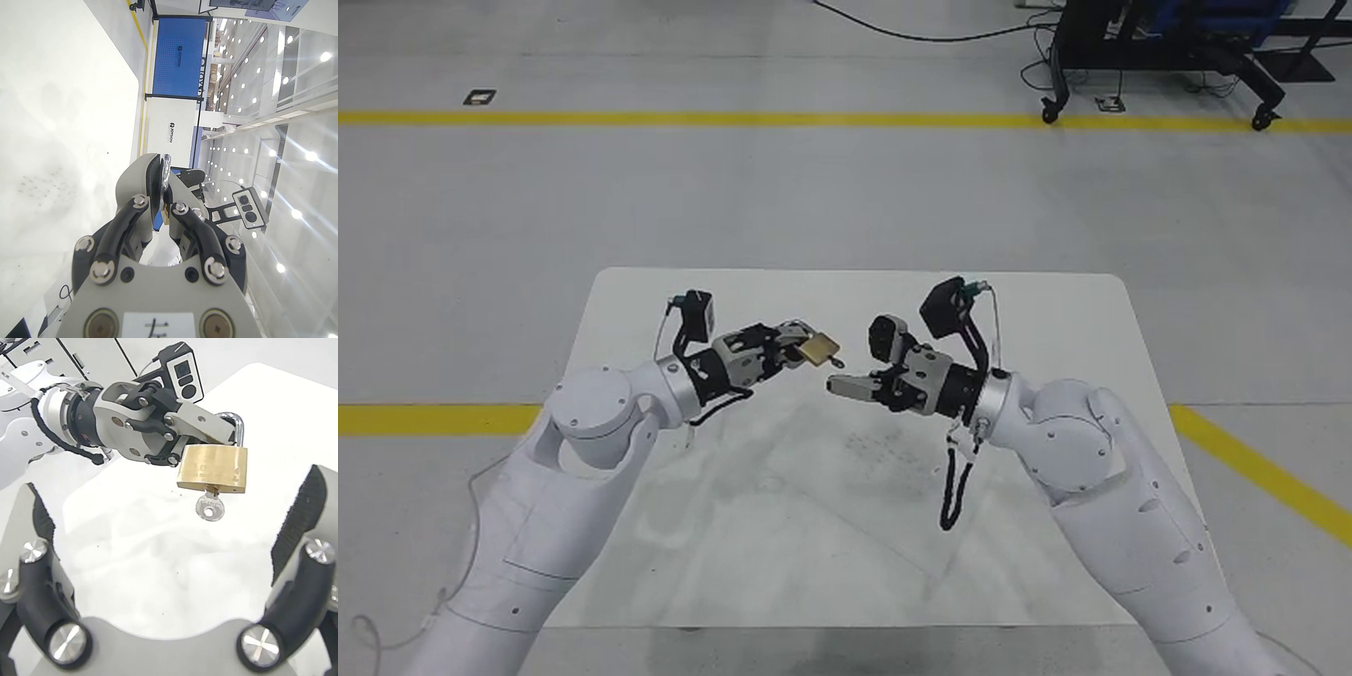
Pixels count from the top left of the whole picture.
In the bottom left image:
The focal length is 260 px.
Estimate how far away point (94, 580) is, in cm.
44.7
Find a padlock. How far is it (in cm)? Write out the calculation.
Position in the image: (213, 469)
Opposite edges: (197, 444), (244, 490)
Span in pixels = √((244 - 197)² + (490 - 444)²) = 66 px
Physical span ≈ 4.5 cm
Distance = focal length · physical span / span in pixels = 260 · 4.5 / 66 = 17.7 cm
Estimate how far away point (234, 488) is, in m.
0.165
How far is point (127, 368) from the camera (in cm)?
223.3
